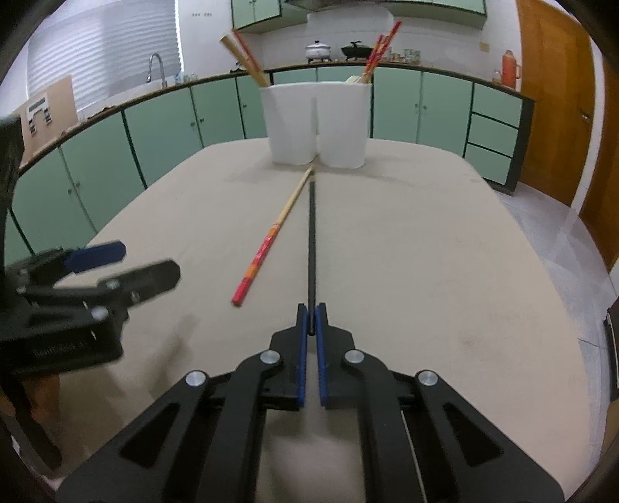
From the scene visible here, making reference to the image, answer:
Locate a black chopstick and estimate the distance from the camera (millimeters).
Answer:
(312, 232), 193 millimeters

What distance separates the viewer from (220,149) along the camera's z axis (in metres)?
0.449

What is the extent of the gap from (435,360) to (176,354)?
6.15 inches

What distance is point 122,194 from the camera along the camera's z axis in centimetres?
106.1

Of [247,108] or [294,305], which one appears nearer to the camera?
[294,305]

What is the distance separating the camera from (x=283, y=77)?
1.641 metres

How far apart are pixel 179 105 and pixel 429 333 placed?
1.680 m

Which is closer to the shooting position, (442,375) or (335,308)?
(442,375)

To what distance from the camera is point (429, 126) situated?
1346 mm

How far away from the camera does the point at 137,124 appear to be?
964 mm

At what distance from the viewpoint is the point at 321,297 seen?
0.154 meters

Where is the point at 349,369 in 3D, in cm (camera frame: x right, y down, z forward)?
(1.4, 4.1, 7.7)

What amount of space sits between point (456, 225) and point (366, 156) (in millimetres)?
202

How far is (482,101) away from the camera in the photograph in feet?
3.260

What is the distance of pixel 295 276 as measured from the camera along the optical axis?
17.0 cm

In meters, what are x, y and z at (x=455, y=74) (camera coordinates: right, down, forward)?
(0.941, -1.164, 0.991)

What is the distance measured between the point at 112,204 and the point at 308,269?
1480mm

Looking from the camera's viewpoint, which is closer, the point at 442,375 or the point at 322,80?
the point at 442,375
